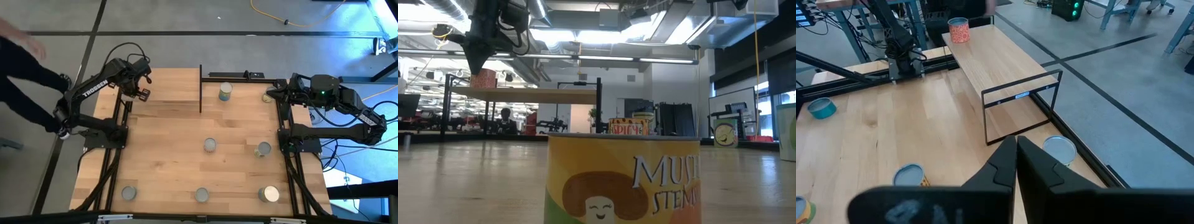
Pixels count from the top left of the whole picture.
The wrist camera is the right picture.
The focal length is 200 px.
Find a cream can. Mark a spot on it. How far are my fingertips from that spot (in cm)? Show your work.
Where the fingertips would meet: pixel (1014, 144), depth ≈ 10.9 cm
Cream can: pixel (1059, 149), depth ≈ 41.3 cm
Ahead = object depth − fingertip depth = 41.3 − 10.9 = 30.4 cm
Right of the fingertips ≈ 12.3 cm
Down from the fingertips ≈ 6.2 cm
Straight-line distance = √(ahead² + right² + down²) = √(30.4² + 12.3² + 6.2²) = 33.4 cm
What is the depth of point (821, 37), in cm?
277.2
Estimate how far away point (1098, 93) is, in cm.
201.2
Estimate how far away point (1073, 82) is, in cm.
214.6
